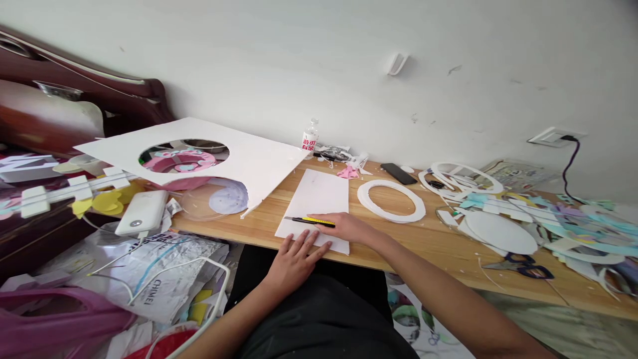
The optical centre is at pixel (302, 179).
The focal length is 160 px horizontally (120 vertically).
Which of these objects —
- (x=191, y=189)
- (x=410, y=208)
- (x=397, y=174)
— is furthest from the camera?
(x=397, y=174)

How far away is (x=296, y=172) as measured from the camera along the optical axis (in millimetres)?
609

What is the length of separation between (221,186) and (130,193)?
0.215 metres

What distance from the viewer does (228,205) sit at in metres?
0.439

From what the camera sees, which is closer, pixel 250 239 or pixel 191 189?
pixel 250 239

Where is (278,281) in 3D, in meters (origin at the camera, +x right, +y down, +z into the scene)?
(-0.048, 0.269, 0.313)

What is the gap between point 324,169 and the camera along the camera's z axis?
646 millimetres

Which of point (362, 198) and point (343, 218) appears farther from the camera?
point (362, 198)

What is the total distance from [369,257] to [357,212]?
15.3 cm

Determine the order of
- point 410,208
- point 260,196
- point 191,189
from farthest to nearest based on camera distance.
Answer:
point 410,208 > point 191,189 > point 260,196

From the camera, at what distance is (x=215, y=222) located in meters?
0.403

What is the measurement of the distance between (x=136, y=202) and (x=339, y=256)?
0.522 meters

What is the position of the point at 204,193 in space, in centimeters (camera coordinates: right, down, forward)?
(-28.9, 5.6, 46.3)

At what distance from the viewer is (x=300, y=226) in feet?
1.335

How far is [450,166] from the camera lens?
709 mm

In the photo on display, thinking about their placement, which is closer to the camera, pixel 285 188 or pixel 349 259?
pixel 349 259

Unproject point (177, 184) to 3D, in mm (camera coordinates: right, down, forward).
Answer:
(-352, 21, 444)

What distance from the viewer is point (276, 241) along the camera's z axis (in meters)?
0.374

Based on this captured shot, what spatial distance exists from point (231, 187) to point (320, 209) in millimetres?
287

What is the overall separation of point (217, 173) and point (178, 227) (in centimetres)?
19.8

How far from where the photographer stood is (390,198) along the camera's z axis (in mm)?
546

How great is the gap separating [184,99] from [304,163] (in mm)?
690

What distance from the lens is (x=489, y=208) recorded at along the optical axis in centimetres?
53.1
